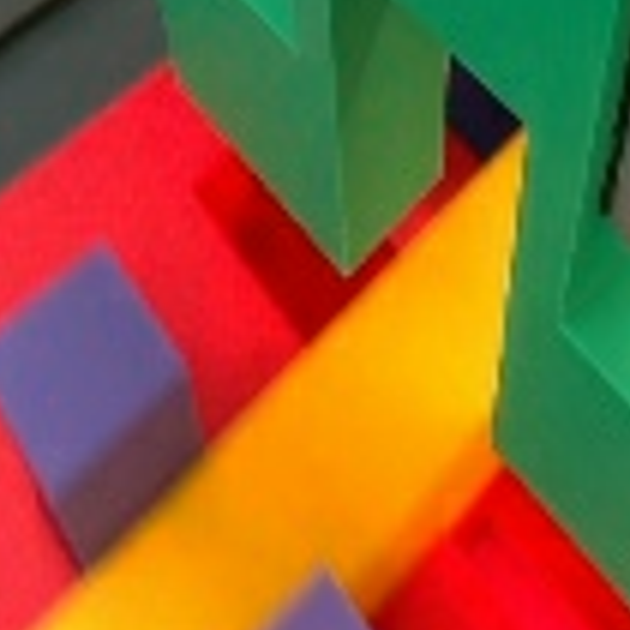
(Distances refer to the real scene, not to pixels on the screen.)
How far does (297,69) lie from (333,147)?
0.013m

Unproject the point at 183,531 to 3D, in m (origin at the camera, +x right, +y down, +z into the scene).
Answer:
(-0.027, 0.033, 0.203)

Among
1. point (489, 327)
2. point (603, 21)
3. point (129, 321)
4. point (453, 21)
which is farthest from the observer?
point (489, 327)

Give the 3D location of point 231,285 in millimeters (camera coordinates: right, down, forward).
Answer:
(-22, -6, 258)

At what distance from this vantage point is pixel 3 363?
0.189m

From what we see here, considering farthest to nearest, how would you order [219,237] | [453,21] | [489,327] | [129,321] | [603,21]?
[219,237] > [489,327] > [129,321] > [453,21] > [603,21]

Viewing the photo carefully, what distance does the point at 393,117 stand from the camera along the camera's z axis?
0.189 metres

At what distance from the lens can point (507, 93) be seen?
0.128 metres

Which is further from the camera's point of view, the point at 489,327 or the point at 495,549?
the point at 495,549

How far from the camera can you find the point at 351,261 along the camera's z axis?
20.6cm

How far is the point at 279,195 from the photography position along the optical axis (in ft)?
0.715

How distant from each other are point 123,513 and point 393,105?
84 mm

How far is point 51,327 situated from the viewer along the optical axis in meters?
0.192

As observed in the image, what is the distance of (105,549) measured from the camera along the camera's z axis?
20.7cm

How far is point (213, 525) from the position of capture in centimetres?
20.3

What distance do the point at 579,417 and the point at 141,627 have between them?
0.094m

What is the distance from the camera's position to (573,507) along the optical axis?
0.172 m

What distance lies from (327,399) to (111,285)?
0.167 feet

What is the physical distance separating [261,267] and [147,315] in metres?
0.122

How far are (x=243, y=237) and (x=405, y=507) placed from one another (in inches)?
4.84

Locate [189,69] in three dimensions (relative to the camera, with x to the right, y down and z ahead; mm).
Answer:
(-29, -44, 225)

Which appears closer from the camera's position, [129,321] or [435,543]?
[129,321]

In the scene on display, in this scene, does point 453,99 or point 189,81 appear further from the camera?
point 453,99
